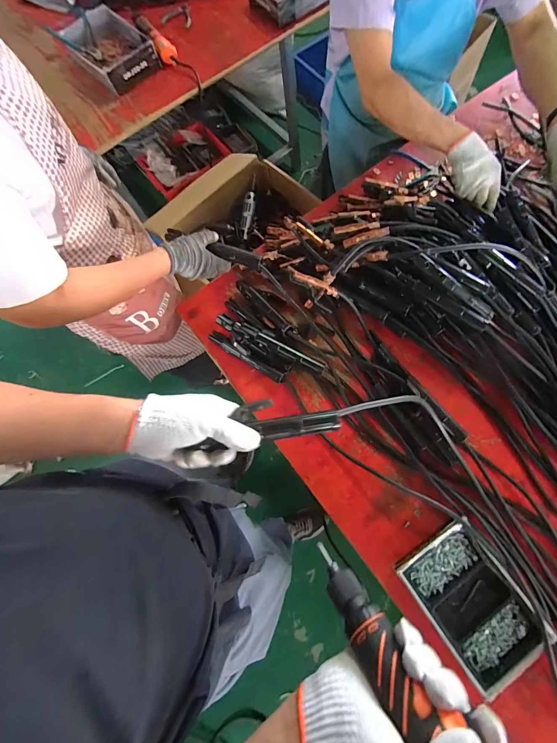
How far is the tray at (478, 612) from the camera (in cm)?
55.5
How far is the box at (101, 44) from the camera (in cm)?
99.3
